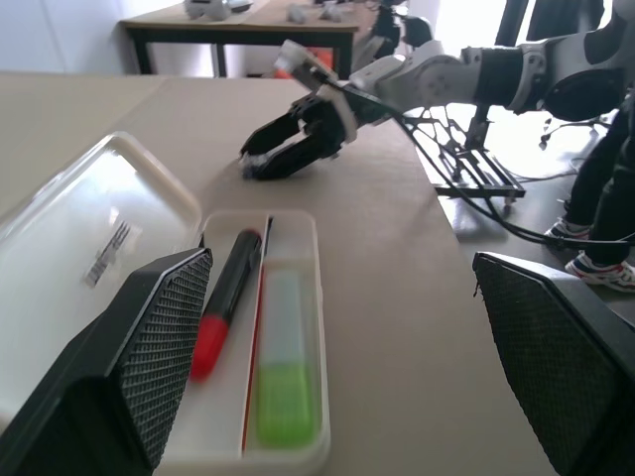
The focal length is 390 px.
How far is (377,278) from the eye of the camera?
28.1cm

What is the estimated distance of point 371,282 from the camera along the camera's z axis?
0.28 meters

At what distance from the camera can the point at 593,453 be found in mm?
62

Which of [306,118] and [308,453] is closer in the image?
[308,453]

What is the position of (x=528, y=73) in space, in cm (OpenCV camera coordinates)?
(19.7, -15.5, 36.1)

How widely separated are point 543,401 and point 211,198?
12.94 inches

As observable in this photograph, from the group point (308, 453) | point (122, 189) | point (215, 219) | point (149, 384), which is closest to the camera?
point (149, 384)

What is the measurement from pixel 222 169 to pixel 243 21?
36.60 inches

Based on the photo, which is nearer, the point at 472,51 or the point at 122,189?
the point at 122,189

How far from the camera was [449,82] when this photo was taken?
0.37 m

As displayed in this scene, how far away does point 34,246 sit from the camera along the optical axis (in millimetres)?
179

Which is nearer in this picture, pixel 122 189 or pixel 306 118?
pixel 122 189

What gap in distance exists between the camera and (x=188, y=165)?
0.41 m

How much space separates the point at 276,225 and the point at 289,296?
0.09 m

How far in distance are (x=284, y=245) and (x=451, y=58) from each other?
0.782 ft

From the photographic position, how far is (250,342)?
0.744 feet

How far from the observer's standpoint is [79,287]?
191 mm

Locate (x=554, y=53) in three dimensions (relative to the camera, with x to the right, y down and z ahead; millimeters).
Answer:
(217, -171, 354)

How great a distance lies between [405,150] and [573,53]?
0.599ft

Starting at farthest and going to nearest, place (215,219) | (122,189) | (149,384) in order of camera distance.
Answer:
(215,219), (122,189), (149,384)

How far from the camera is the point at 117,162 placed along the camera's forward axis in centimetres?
25.9

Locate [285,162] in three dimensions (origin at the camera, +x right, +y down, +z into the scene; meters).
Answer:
(-0.032, -0.077, 0.391)

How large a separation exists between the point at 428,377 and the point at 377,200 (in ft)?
0.64
